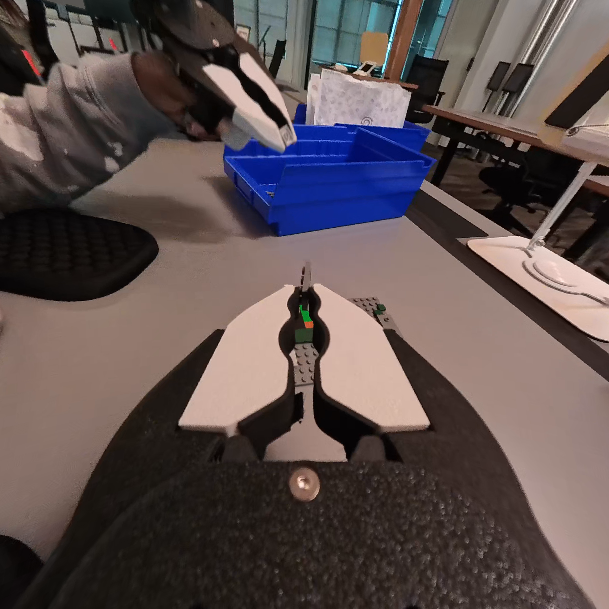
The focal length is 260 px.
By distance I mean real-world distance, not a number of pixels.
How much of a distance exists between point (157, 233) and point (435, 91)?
4.563 meters

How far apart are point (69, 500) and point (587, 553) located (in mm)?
311

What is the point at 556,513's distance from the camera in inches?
6.74

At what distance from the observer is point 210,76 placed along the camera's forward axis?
22.8cm

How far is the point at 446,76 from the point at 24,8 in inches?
228.25

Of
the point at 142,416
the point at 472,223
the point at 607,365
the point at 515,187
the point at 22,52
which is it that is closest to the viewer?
the point at 142,416

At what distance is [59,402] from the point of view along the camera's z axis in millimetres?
180

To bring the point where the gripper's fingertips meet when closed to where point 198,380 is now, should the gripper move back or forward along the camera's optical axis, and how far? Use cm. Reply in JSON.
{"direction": "back", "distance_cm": 6.9}

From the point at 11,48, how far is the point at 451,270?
1.397 m

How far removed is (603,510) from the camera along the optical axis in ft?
0.577

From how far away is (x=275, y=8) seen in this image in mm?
4933

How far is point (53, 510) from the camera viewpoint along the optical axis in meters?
0.140

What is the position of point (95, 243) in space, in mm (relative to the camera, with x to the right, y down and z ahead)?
(-229, -67, 280)

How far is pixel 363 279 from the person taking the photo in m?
0.330

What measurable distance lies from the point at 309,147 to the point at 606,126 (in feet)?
1.377

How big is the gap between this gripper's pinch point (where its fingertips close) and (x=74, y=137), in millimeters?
323

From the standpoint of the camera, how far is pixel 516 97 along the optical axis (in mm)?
3814

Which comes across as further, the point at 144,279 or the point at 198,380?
the point at 144,279

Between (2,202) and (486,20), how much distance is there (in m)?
6.130

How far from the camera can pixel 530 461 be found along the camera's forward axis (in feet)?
0.633

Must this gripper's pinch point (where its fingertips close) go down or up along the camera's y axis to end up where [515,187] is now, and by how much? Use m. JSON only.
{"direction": "up", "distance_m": 0.795}

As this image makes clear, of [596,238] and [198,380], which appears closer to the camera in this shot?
[198,380]

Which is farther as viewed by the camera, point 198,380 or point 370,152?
point 370,152

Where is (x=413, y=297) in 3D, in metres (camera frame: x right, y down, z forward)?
(0.135, -0.008, 0.316)

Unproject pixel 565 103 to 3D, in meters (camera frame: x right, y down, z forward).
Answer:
(0.362, -0.278, 0.354)

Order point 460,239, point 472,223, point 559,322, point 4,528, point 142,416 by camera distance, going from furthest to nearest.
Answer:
1. point 472,223
2. point 460,239
3. point 559,322
4. point 4,528
5. point 142,416

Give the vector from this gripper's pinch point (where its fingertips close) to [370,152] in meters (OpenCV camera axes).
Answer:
(0.135, -0.300, 0.375)
